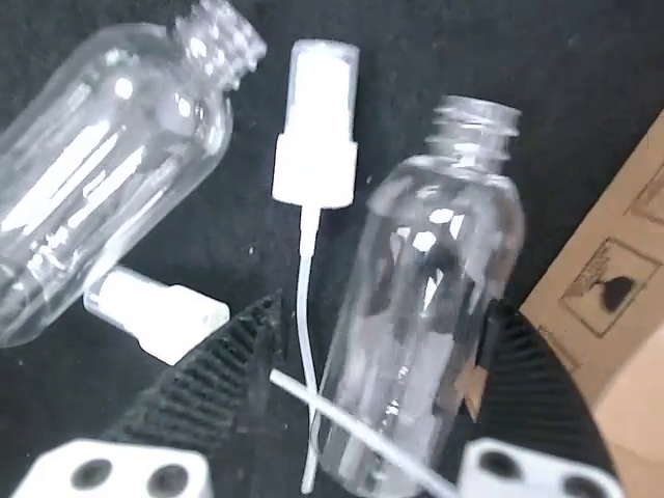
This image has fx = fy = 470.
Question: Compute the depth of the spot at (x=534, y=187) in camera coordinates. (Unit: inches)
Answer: approximately 5.7 in

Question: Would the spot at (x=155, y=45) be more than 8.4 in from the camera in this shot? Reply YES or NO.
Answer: NO

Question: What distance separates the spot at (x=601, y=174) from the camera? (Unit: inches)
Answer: approximately 5.6 in

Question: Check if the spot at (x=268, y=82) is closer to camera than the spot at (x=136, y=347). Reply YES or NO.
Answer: YES

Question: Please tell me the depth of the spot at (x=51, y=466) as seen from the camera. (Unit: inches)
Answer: approximately 2.9 in

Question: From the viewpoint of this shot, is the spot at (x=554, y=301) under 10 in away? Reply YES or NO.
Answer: YES

